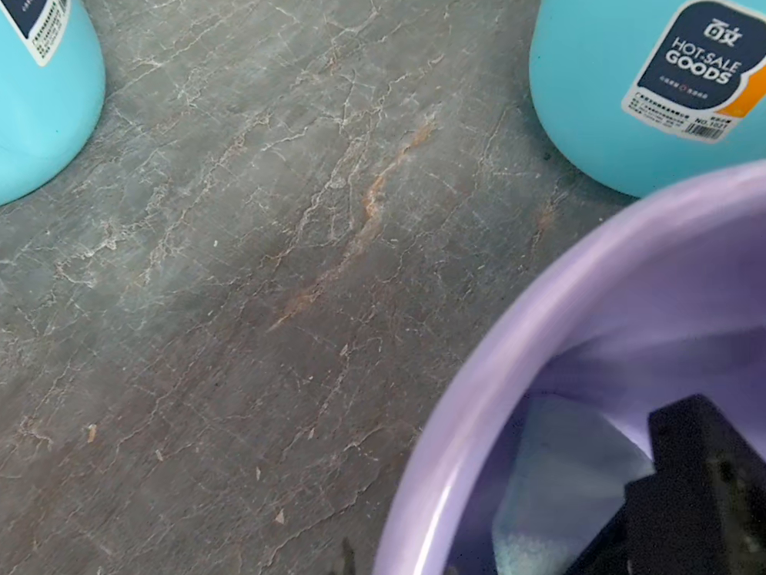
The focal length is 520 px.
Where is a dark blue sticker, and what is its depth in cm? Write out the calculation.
Position in the image: (717, 45)
Edge pixels: (666, 32), (743, 77)
Size in pixels = √((743 − 666)² + (77 − 32)²) = 89 px
Physical size ≈ 3.8 cm
Distance from the camera = focal length × physical size ÷ size in pixels = 520 × 3.8 ÷ 89 = 22.2 cm
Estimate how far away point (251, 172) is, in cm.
34.0
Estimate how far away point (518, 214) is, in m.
0.331
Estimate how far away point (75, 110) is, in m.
0.313
